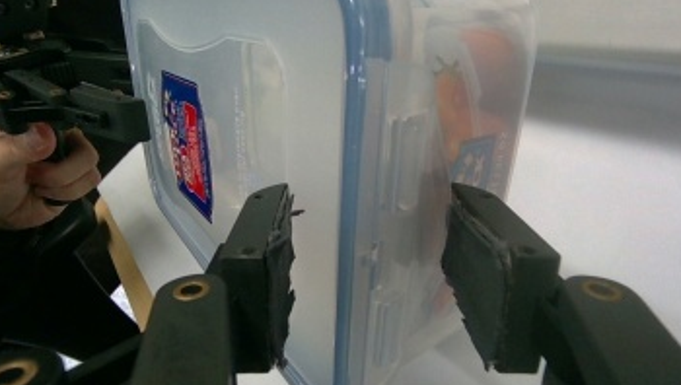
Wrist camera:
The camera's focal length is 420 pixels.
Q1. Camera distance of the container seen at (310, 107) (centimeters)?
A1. 9.7cm

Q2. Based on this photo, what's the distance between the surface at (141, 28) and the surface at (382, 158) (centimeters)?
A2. 19.9cm

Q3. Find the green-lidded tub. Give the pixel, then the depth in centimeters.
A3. green-lidded tub not visible

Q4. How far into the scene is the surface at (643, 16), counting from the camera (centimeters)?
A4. 20.8cm

